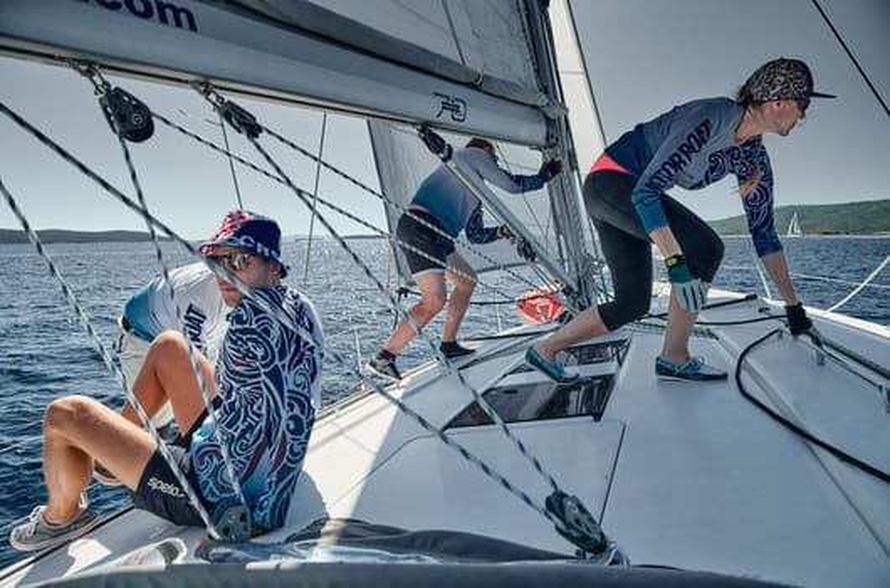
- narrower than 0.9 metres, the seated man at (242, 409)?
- yes
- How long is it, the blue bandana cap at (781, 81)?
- 0.3 metres
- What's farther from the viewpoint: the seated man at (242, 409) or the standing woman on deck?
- the standing woman on deck
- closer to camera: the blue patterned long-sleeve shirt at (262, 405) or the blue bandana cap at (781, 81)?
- the blue patterned long-sleeve shirt
